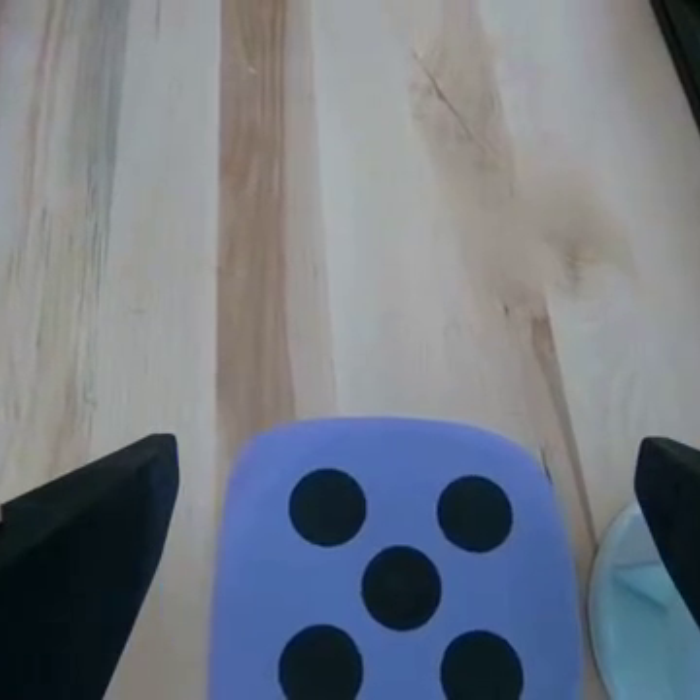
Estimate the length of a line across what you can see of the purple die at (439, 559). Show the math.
True size ≈ 7.7 cm
Opposite edges: (218, 559), (570, 559)
Size in pixels = 570 − 218 = 352 px
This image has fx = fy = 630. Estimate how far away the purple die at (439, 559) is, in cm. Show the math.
Depth = focal length × true size / size in pixels = 630 × 7.7 / 352 = 13.8 cm
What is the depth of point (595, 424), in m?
0.24
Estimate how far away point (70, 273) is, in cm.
24.8
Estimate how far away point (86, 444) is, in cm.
22.2
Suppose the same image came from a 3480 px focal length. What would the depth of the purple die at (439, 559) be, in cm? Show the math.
Depth = focal length × true size / size in pixels = 3480 × 7.7 / 352 = 76.1 cm
